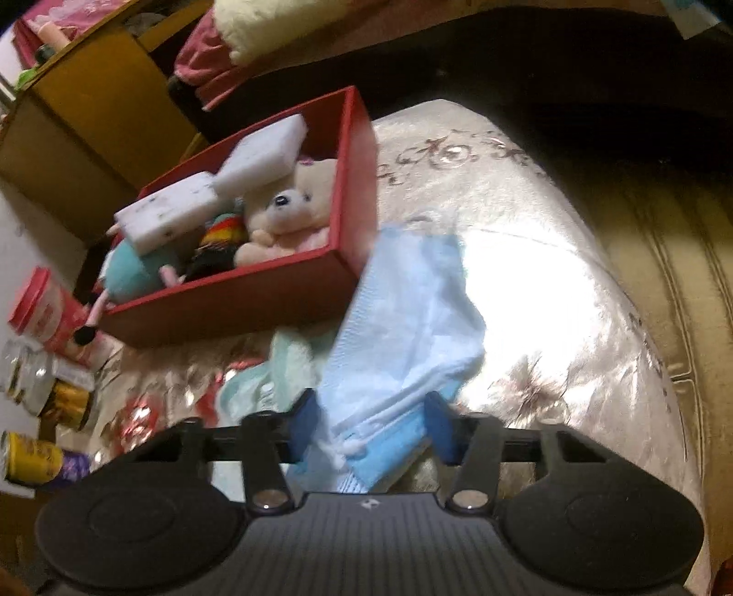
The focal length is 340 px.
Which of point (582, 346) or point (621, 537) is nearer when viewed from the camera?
point (621, 537)

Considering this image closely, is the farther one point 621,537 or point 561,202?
point 561,202

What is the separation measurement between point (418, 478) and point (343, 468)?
0.064 metres

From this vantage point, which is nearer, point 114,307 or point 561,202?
point 561,202

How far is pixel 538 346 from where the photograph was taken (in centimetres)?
17.7

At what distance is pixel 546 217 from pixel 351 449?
0.638 feet

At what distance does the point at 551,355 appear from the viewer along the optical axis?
172mm

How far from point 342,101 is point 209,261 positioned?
0.572 feet

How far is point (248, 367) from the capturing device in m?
0.237

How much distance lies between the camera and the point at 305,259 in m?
0.169

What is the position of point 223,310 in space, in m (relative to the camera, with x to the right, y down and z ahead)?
(-0.100, -0.006, 0.220)

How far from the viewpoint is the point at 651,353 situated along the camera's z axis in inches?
5.94

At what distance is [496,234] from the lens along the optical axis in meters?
0.214

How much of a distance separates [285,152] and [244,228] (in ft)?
0.245

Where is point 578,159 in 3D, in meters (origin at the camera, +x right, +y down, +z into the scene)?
(0.389, -0.297, 0.500)

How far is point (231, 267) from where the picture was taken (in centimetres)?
22.7

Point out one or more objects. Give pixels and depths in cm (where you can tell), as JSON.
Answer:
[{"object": "wooden cabinet", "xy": [82, 106]}, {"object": "blue face mask", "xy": [403, 321], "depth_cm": 15.2}, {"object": "glass jar", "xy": [23, 380]}]

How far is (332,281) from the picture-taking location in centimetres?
18.8
